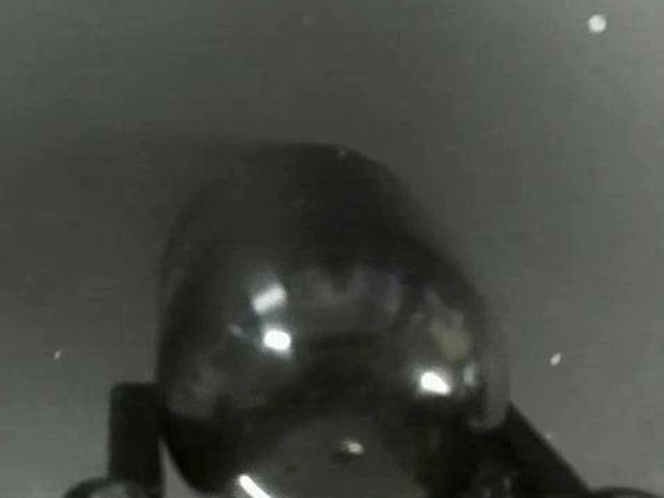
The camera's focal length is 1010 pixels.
point <587, 334>/point <262, 174> farther from lens = point <587, 334>
d(point <6, 62>, point <450, 140>) (cm) = 7.4
range to point <450, 140> (cm) = 17.8
point <85, 208> depth (from camera) (cm) = 17.2
